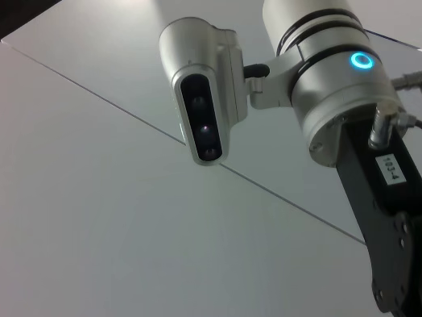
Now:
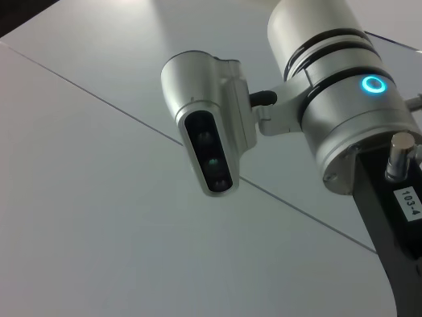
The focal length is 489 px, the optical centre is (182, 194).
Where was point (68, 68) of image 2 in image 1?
[69, 67]
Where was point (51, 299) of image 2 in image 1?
[54, 297]
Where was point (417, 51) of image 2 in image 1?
[418, 49]
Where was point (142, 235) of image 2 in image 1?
[143, 233]
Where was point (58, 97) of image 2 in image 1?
[60, 96]
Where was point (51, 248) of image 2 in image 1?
[53, 247]
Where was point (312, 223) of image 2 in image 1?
[313, 220]
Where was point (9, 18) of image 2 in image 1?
[11, 19]
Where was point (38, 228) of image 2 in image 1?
[40, 227]
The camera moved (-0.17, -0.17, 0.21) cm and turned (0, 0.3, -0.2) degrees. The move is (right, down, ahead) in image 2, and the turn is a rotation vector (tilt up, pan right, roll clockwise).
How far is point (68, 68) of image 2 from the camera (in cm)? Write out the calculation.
Same point in image 1: (69, 67)
Lens distortion: small
Corrected for the turn = (69, 67) rotated by (0, -0.3, 0.2) degrees = (67, 66)
Parallax in y = 66 − 68 = -2 px, too small to triangulate
Depth by eye ≈ 91.1 cm
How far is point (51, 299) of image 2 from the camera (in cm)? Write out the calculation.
Same point in image 1: (54, 297)
Lens distortion: small
Corrected for the turn = (54, 297) rotated by (0, -0.3, 0.2) degrees = (51, 297)
Parallax in y = 297 − 299 = -2 px, too small to triangulate
Depth by eye ≈ 60.0 cm
